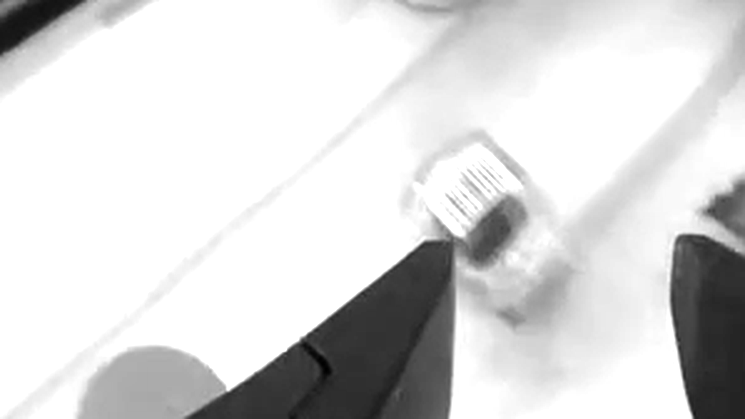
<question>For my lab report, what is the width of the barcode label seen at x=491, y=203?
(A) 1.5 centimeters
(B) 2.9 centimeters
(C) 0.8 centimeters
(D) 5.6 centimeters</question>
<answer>B</answer>
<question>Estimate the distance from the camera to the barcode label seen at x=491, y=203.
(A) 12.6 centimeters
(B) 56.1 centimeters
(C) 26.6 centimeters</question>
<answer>C</answer>
